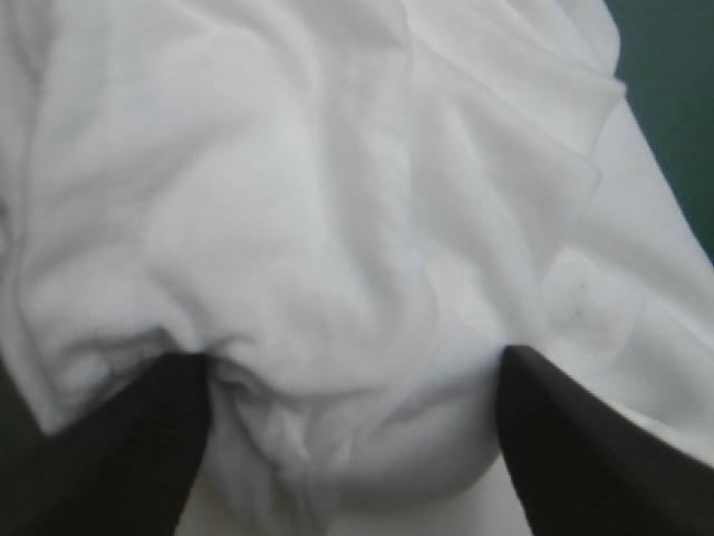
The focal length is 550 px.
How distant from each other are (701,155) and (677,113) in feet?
0.047

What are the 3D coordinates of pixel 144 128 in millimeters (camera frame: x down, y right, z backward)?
(-22, -41, -110)

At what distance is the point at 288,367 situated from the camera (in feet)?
0.356

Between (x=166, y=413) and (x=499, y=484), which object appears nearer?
(x=166, y=413)

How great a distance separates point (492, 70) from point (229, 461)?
112 mm

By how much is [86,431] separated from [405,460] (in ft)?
0.213

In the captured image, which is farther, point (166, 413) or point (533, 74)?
point (533, 74)

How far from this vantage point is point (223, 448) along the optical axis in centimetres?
12.3

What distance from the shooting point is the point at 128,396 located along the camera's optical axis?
9.3 cm

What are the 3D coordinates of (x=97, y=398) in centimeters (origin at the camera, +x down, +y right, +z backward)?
(3.2, -5.1, -11.1)

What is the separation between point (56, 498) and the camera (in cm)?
6.5

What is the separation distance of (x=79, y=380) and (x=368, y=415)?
5.7 centimetres

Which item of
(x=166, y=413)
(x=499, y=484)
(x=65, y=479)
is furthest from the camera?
(x=499, y=484)

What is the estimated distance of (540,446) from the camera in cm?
9.7

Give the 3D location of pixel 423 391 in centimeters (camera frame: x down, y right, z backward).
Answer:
(3.2, 1.5, -11.5)

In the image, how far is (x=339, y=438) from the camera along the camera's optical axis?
0.373 feet

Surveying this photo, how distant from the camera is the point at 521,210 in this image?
133mm

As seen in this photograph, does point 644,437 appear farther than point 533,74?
No

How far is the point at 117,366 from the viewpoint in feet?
0.361

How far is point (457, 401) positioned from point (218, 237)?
6.2 cm

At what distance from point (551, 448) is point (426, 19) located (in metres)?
0.102

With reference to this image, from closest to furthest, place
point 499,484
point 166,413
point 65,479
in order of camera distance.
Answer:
point 65,479
point 166,413
point 499,484

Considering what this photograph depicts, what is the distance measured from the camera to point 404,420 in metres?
0.117
